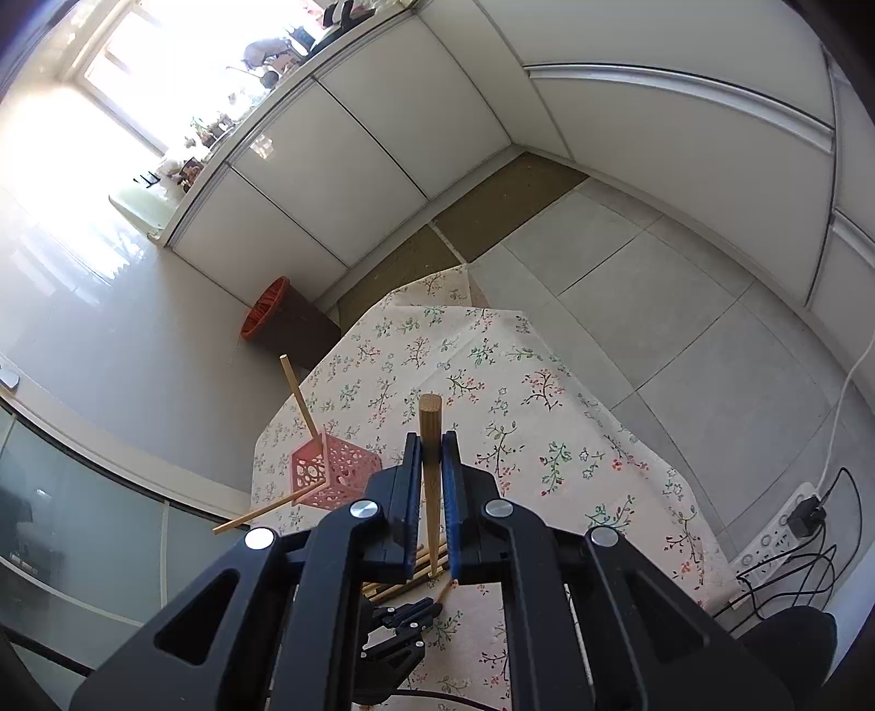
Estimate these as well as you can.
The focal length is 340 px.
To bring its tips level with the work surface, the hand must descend 217 millimeters.
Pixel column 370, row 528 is 263 millimeters above the work surface.
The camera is 322 millimeters above the work surface.
